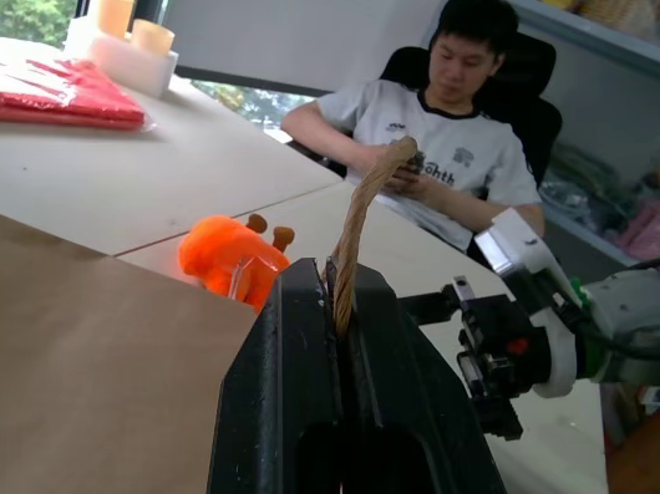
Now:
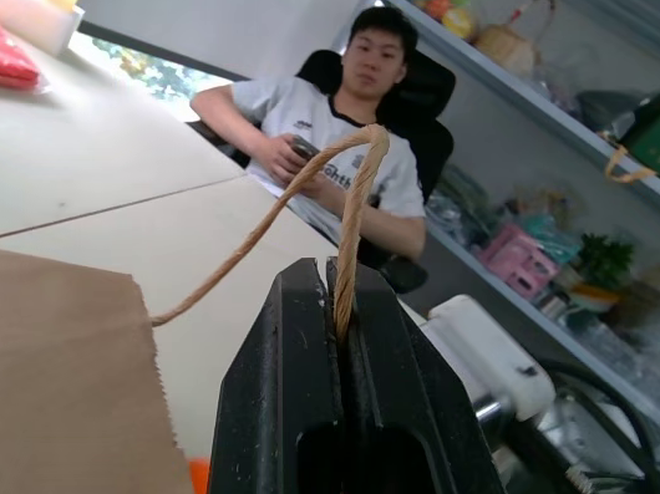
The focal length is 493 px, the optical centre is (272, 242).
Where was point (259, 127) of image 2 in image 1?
[352, 136]
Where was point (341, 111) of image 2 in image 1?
[434, 105]
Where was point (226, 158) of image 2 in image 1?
[323, 169]
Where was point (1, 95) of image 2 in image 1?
[115, 136]
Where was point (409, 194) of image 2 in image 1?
[519, 181]
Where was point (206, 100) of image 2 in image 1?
[295, 119]
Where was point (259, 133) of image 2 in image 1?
[353, 142]
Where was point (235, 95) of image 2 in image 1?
[323, 109]
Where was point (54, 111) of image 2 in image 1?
[159, 144]
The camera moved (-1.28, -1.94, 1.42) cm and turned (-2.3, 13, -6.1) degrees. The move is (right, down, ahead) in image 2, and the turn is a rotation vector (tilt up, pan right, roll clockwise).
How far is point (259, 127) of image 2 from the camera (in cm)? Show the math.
Same point in image 1: (352, 136)
Lens distortion: small
Without the rotation = (352, 136) rotated by (2.3, -13, 6.1) degrees = (252, 120)
Shift in x = 252 - 259 = -7 px, too small to triangulate
Depth by eye ≈ 120.0 cm
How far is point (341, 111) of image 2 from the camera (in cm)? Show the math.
Same point in image 1: (434, 105)
Lens distortion: small
Without the rotation = (434, 105) rotated by (2.3, -13, 6.1) degrees = (332, 102)
Shift in x = 332 - 341 = -9 px, too small to triangulate
Depth by eye ≈ 116.3 cm
